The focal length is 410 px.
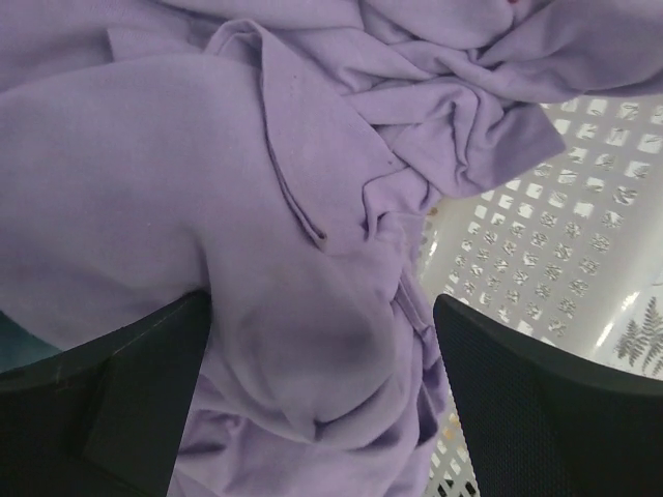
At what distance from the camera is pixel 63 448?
6.7cm

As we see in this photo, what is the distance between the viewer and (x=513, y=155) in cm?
18.8

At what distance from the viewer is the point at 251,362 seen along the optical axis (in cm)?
14.0

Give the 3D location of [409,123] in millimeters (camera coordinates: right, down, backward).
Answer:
(36, -54, -170)

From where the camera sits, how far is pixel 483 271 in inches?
9.37

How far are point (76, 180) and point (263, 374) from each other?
8.5 cm

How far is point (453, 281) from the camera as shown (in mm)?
256

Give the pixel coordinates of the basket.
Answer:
(559, 229)

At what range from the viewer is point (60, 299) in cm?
12.8

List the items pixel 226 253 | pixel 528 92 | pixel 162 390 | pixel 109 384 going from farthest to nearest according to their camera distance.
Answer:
pixel 528 92 → pixel 226 253 → pixel 162 390 → pixel 109 384

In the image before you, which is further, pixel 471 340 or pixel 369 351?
pixel 369 351

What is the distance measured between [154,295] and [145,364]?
0.134 feet

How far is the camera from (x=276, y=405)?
143mm

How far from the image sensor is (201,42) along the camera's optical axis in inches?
5.06

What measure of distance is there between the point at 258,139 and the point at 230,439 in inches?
4.50

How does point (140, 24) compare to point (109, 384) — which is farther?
point (140, 24)

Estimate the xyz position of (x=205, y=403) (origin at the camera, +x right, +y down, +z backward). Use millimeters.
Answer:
(-43, 55, -149)

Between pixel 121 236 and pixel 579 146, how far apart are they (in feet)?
0.652
